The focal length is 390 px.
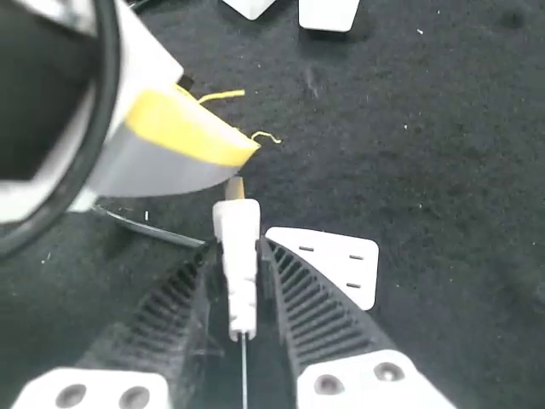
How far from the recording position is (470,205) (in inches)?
7.79

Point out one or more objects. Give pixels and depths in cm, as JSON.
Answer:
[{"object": "flat white outlet socket", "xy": [328, 265], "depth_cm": 16.2}, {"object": "small white two-prong plug", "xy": [236, 223], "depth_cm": 12.2}]

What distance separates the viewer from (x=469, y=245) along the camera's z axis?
19.1 centimetres

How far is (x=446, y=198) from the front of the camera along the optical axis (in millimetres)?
199

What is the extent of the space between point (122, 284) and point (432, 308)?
142 millimetres

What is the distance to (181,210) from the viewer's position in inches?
7.39

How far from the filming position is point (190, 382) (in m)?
0.08

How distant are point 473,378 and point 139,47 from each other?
0.19 m

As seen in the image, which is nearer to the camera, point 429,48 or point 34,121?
point 34,121

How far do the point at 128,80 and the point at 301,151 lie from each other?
0.474ft

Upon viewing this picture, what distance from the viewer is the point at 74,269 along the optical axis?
176mm

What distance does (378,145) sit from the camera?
0.21 meters

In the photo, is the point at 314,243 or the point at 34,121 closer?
the point at 34,121

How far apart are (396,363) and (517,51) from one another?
0.24 m

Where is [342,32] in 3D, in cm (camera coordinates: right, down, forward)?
(4.5, -9.9, 23.1)

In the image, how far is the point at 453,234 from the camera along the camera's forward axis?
7.56 inches

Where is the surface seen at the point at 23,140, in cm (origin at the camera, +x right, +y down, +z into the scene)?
(-3.9, -0.9, 6.2)

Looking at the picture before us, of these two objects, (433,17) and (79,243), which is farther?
(433,17)
